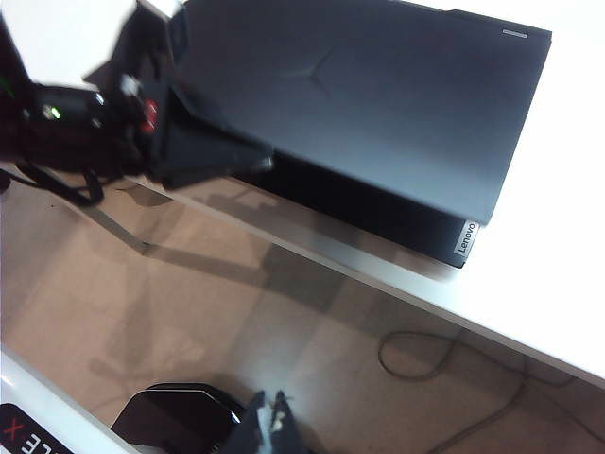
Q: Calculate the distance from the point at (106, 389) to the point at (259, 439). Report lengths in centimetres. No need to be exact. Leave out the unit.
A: 122
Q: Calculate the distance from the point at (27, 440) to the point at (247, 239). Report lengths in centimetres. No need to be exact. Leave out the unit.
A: 90
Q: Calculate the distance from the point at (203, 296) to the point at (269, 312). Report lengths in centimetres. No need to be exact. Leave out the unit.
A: 19
